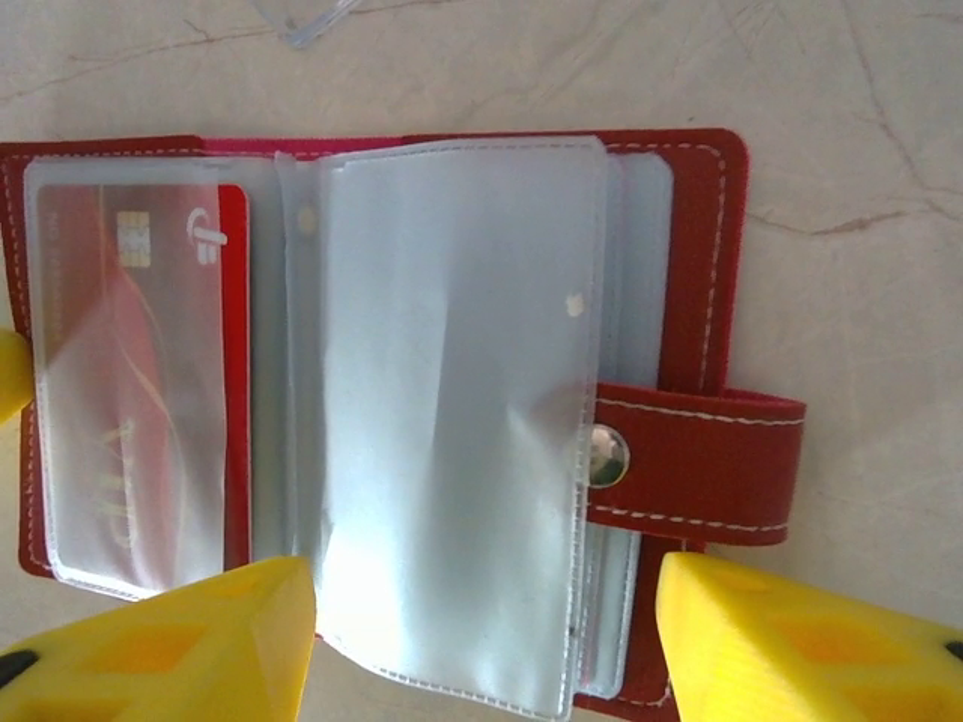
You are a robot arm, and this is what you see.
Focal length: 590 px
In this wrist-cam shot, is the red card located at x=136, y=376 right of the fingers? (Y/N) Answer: N.
